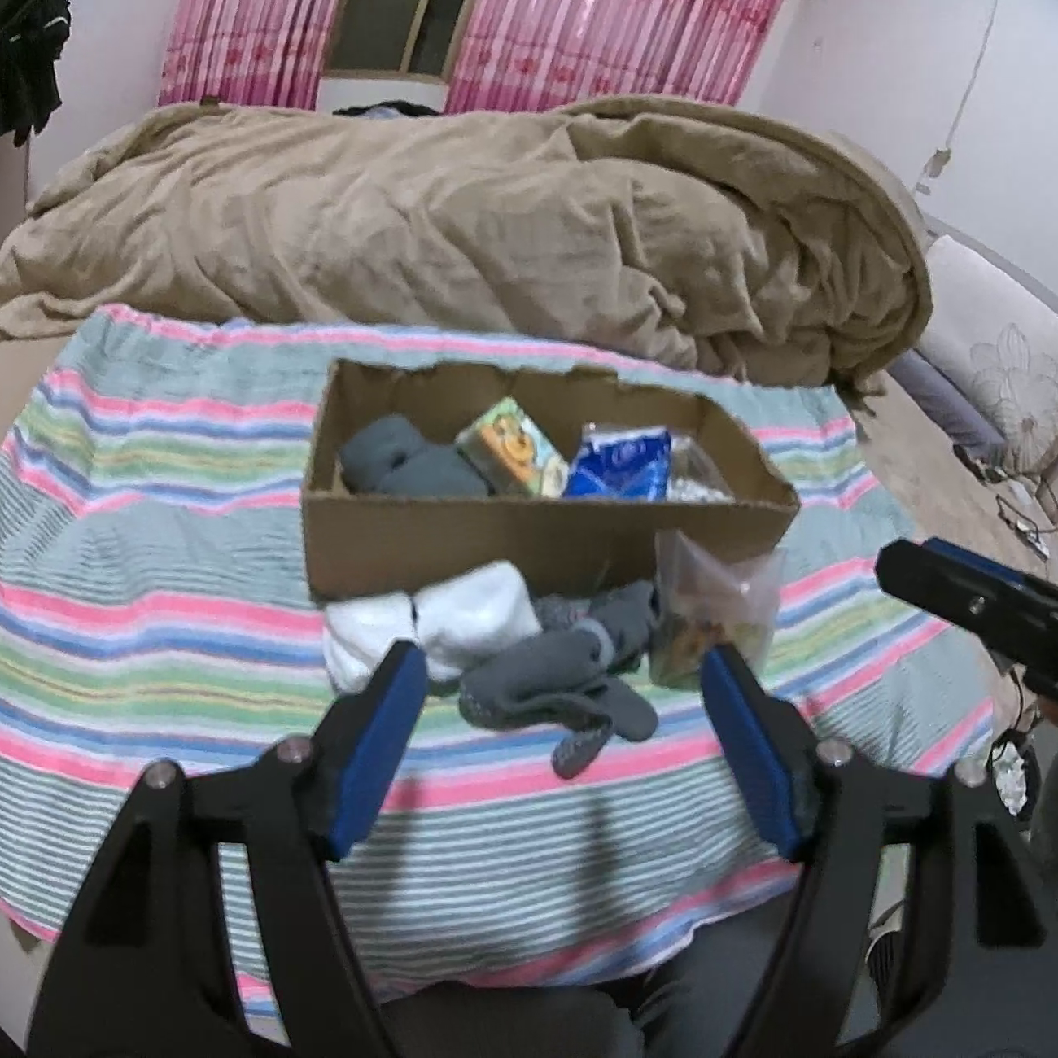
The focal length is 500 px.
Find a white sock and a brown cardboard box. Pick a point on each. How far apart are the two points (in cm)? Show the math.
White sock: at (474, 615), depth ≈ 19.9 cm
Brown cardboard box: at (366, 545), depth ≈ 20.3 cm
Gap in the image plane ≈ 5.6 cm
Depth gap = 20.3 − 19.9 = 0.4 cm
Total distance = √(gap in the image plane² + depth gap²) = √(5.6² + 0.4²) = 5.6 cm
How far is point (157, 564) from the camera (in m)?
0.19
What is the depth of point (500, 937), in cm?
14.1
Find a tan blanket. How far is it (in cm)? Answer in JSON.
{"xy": [678, 233], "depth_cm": 42.8}
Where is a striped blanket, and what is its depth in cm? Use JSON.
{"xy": [529, 887], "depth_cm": 15.8}
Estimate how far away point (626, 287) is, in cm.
42.9
